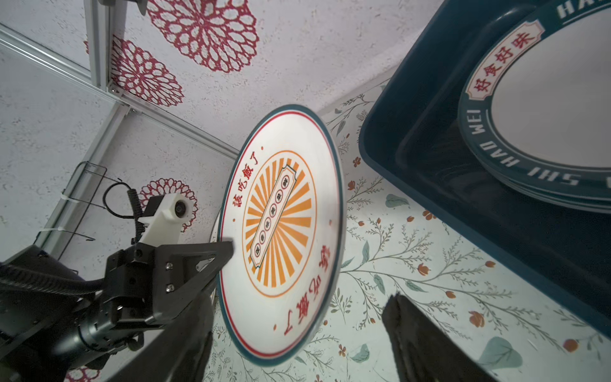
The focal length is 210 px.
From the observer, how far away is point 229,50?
1.433 feet

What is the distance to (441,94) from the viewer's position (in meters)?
0.275

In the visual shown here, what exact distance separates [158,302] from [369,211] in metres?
0.262

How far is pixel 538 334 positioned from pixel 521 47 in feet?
0.758

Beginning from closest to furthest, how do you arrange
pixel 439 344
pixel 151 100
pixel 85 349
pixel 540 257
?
pixel 439 344, pixel 540 257, pixel 85 349, pixel 151 100

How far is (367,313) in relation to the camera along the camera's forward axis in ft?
0.861

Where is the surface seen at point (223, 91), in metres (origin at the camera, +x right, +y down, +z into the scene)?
(-0.204, -0.224, 0.543)

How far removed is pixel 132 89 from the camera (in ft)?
1.957

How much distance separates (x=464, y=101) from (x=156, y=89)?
690 mm

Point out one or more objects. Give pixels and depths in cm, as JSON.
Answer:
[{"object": "dark teal plastic bin", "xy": [413, 132], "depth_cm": 28.4}, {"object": "orange sunburst", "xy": [281, 225], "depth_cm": 16.6}]

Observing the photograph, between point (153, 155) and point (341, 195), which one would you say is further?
point (153, 155)

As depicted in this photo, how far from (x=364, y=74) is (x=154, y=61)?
47.7 centimetres

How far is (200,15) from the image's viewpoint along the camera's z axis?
384 millimetres

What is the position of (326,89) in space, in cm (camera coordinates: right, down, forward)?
(5.1, -20.3, 48.4)

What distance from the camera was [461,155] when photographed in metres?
0.237

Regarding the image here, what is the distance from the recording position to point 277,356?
123mm

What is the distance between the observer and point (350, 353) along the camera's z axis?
26.0 cm

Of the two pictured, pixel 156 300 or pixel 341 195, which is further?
pixel 156 300
